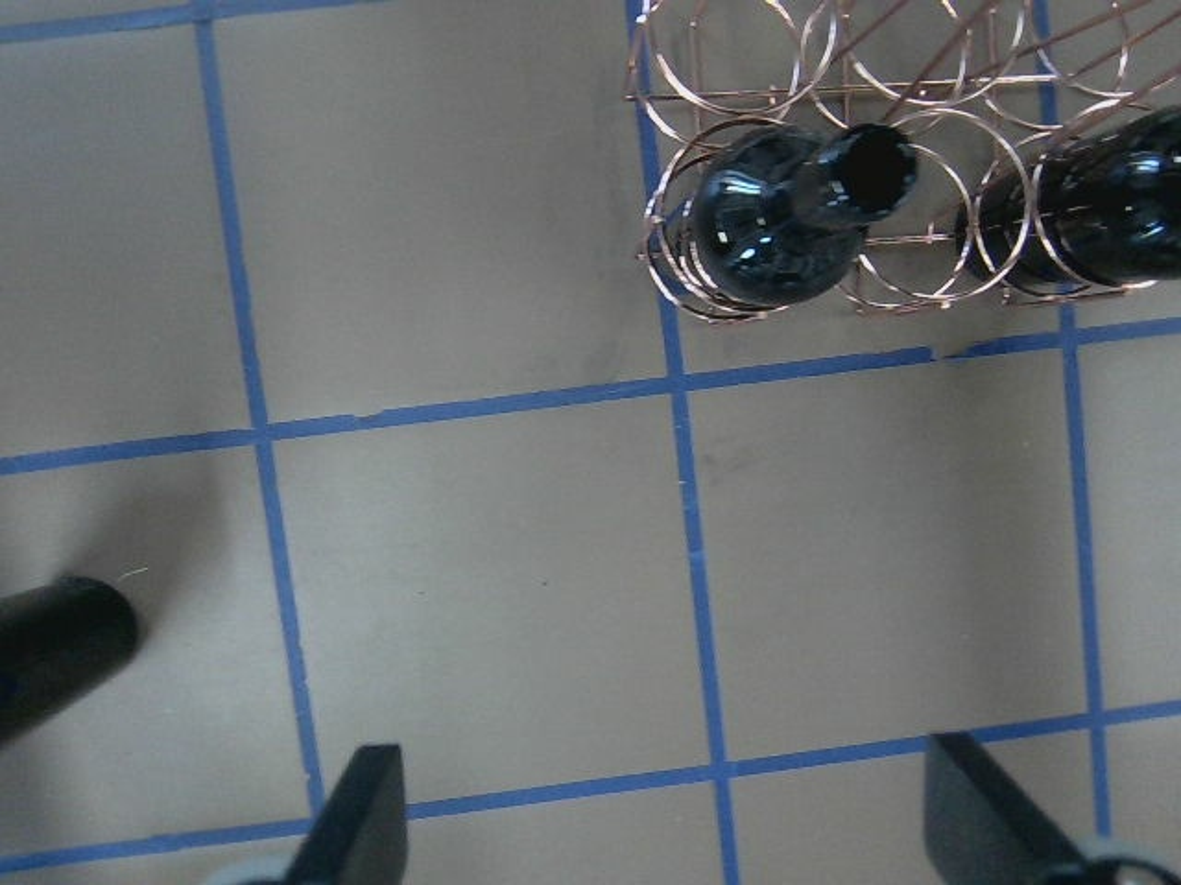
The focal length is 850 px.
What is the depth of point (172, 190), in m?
0.48
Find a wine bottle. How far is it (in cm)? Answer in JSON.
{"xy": [785, 203], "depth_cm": 30.6}
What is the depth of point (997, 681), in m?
0.53
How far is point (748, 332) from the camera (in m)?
0.50
